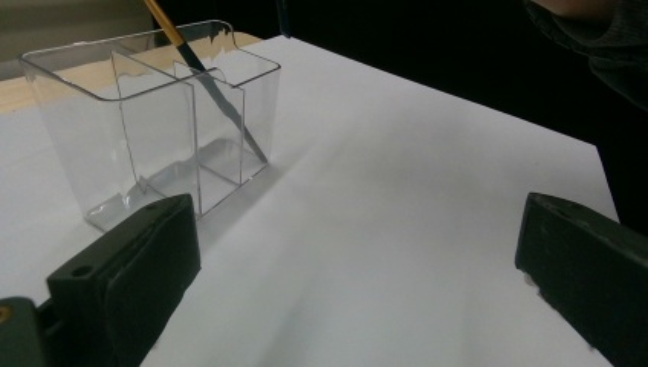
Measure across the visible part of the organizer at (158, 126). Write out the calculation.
Real size ≈ 13.0 cm
Edge pixels: (53, 145), (273, 107)
Size in the image = sqrt((273 - 53)^2 + (145 - 107)^2) = 223 px
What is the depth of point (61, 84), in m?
0.14
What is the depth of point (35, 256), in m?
0.18
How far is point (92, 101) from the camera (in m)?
0.13
